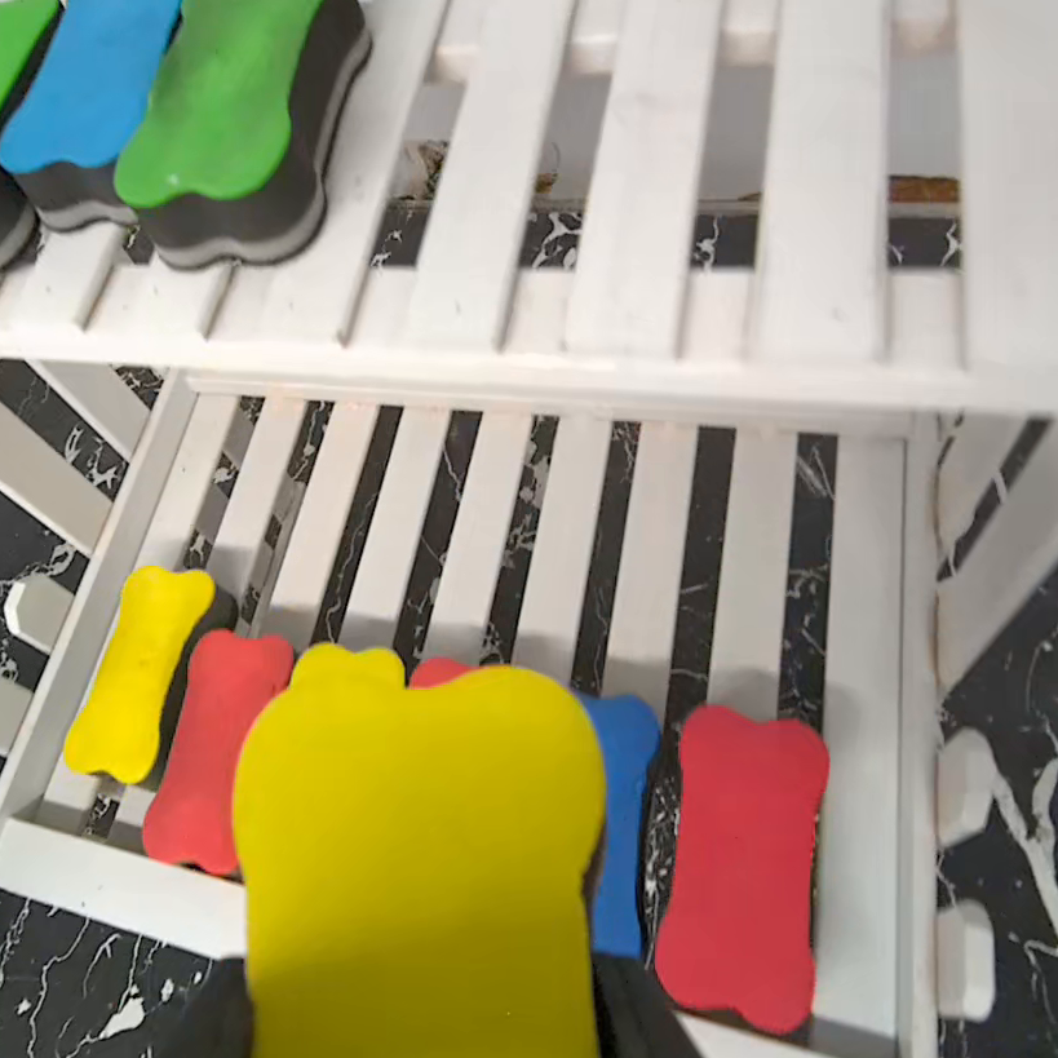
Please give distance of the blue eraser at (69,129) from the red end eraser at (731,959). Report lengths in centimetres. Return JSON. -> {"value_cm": 23.8}
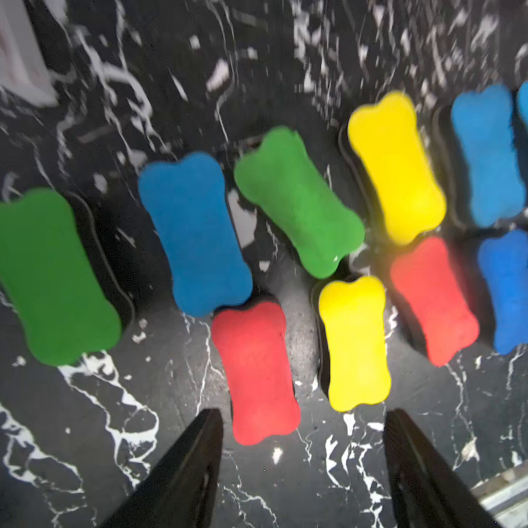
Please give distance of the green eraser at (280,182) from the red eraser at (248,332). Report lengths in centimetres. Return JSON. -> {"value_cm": 7.3}
